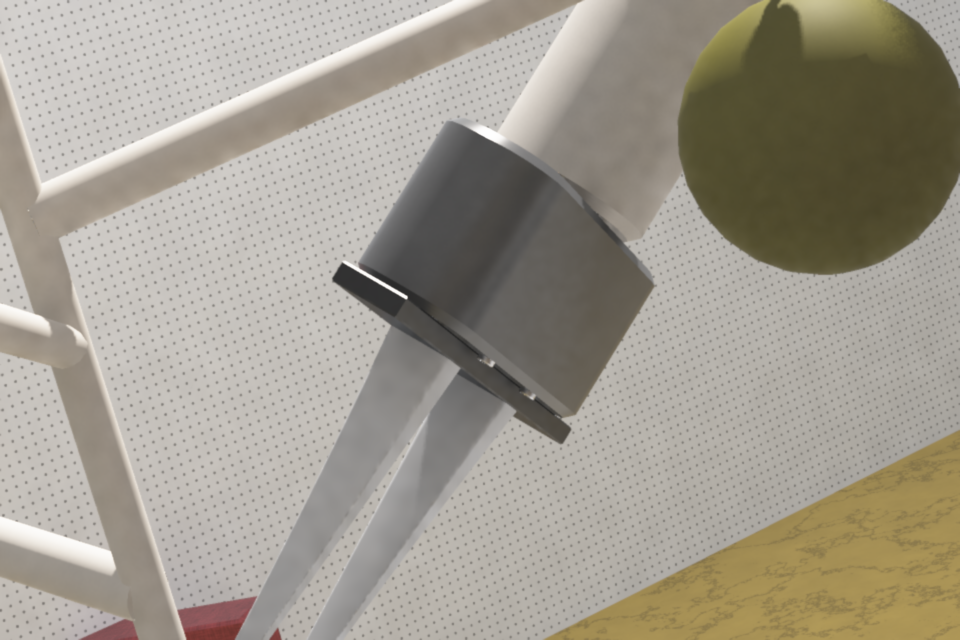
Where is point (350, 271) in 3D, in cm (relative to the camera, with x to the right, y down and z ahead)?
(-3.3, -1.2, 62.8)

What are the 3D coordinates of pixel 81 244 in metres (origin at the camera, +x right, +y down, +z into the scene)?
(-0.468, -0.089, 2.930)

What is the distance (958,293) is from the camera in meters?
3.692

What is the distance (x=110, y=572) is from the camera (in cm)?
51.7

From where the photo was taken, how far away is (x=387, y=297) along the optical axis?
2.040 ft

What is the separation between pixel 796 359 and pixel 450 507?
0.606 meters

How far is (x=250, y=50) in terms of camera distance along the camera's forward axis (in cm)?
304.8

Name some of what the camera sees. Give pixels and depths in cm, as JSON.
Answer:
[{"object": "ball", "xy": [821, 133], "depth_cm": 53.2}]

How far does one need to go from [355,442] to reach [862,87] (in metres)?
0.190

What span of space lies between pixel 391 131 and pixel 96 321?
0.470m

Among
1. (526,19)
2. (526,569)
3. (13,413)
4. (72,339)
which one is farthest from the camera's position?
(526,569)

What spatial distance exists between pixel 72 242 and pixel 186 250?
5.83 inches

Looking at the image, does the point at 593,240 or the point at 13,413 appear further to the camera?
the point at 13,413

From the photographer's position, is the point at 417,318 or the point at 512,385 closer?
the point at 417,318

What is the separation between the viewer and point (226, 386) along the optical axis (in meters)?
3.036

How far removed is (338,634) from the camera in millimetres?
692

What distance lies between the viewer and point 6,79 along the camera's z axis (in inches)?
19.51

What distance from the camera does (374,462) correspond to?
0.657 m
